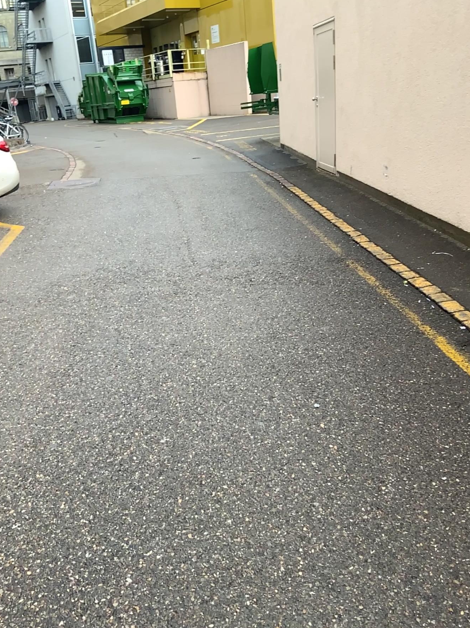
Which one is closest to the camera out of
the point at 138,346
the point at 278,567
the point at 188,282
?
the point at 278,567

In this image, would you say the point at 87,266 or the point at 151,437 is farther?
the point at 87,266

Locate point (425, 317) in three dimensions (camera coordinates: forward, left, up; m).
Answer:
(3.80, -1.27, -0.02)

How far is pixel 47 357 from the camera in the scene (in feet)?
11.4

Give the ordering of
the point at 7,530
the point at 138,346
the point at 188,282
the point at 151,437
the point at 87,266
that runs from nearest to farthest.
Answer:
the point at 7,530, the point at 151,437, the point at 138,346, the point at 188,282, the point at 87,266

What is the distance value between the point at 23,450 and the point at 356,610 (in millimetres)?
1617

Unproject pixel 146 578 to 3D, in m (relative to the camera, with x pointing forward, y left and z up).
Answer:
(1.91, 0.30, -0.89)

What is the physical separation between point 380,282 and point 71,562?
315 cm

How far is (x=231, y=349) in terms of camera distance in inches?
137

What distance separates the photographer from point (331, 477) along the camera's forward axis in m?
2.36

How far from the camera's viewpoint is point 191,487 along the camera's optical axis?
233cm

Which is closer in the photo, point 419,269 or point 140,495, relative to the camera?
point 140,495

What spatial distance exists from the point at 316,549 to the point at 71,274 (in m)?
3.43

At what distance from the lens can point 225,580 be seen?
6.20 ft

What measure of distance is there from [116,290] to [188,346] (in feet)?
3.85

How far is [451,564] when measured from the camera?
192 cm

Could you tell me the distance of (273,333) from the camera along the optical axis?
3656 millimetres

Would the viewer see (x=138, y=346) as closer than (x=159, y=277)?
Yes

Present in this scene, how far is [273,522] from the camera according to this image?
2.13 m

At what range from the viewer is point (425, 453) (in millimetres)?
2470

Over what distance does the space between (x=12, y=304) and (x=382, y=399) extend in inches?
111

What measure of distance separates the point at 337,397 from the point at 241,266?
6.93ft

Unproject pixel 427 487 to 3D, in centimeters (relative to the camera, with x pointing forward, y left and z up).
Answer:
(227, -77, -69)
